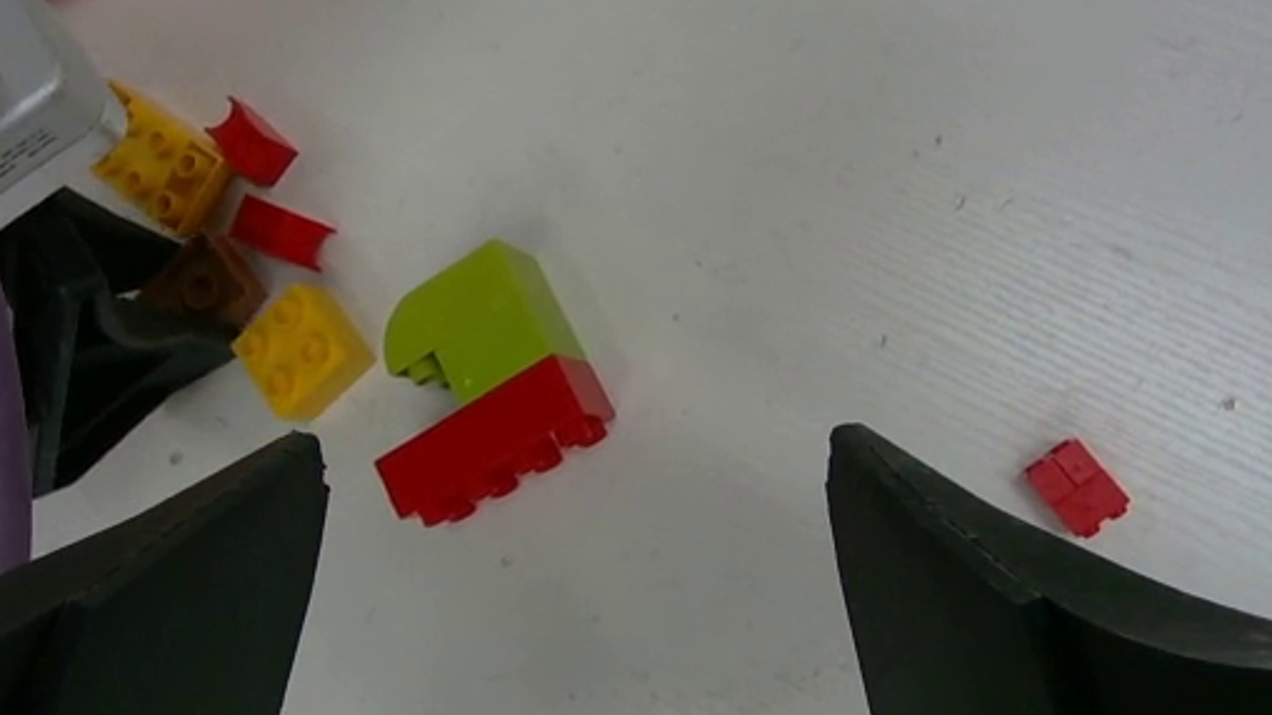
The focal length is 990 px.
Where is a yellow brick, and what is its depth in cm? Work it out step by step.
Position in the image: (301, 353)
Endpoints: (261, 390), (346, 312)
Size in the image = √((346 - 261)² + (390 - 312)²) = 115 px
Physical size ≈ 3.6 cm
Distance = focal length × physical size / size in the image = 990 × 3.6 / 115 = 31.0 cm
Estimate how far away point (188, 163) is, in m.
0.334
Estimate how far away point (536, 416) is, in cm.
27.2
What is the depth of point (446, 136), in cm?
32.6
